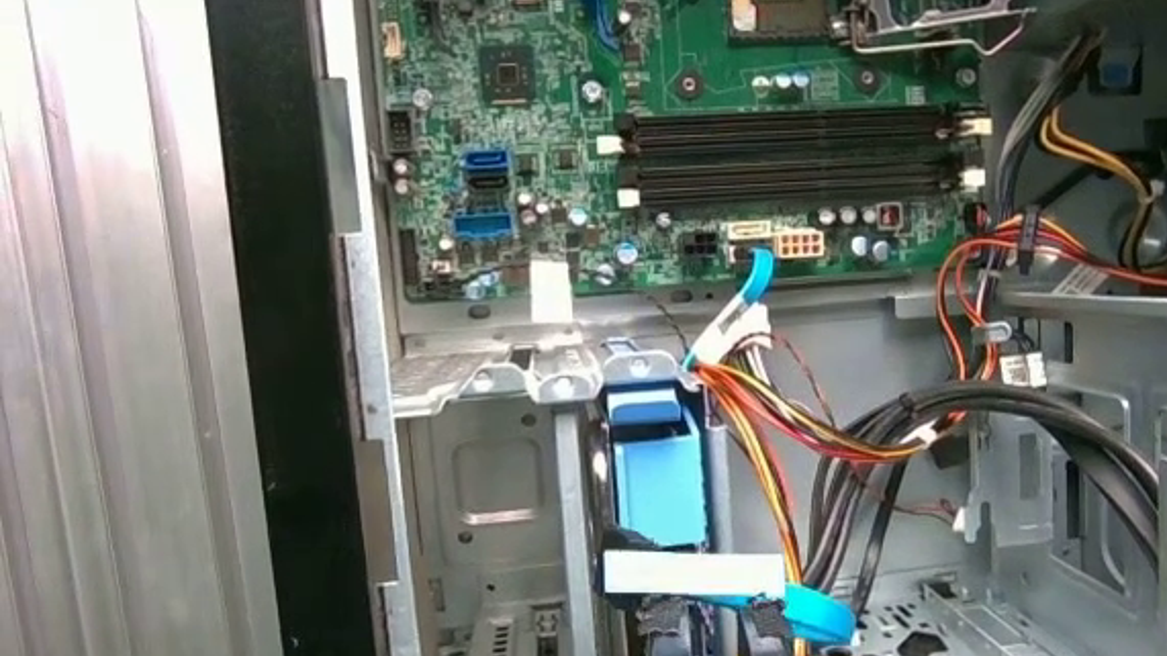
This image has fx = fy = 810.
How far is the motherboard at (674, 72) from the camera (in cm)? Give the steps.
True size ≈ 24.8 cm
Endpoints: (383, 72), (977, 72)
Apparent size = 977 − 383 = 594 px
Distance from the camera = focal length × true size ÷ apparent size = 810 × 24.8 ÷ 594 = 33.8 cm
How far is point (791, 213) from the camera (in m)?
0.339
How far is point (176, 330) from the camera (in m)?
0.333
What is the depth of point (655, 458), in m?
0.197
